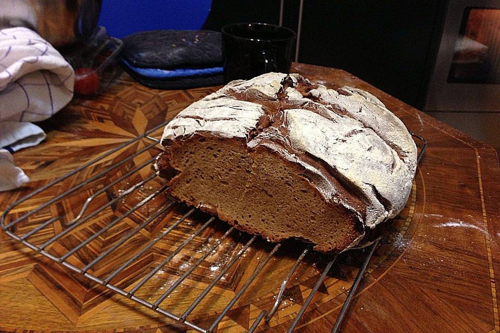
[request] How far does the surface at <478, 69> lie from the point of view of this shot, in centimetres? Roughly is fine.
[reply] Estimated at 119 centimetres.
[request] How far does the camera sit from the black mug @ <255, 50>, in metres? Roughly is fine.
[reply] Depth: 0.83 metres.
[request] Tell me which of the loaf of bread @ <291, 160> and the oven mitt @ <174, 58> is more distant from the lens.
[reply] The oven mitt lies farther out.
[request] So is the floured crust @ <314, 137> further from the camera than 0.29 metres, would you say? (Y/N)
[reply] Y
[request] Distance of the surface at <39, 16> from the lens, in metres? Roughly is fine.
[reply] Roughly 0.83 metres from the viewpoint.
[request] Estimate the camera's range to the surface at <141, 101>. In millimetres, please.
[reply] Roughly 916 millimetres.
